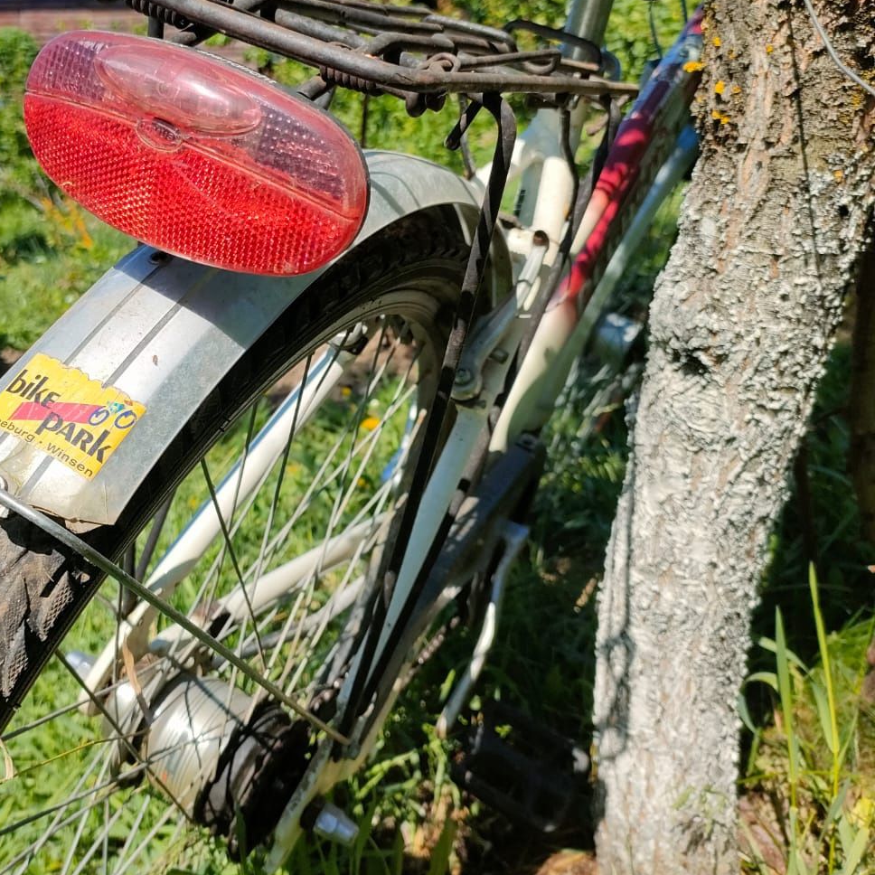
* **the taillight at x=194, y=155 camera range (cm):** 40.4
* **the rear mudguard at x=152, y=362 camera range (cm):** 42.8
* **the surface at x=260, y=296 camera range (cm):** 44.7
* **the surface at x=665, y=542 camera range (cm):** 66.5
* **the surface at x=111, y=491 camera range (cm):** 40.8
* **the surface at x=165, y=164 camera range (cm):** 40.9
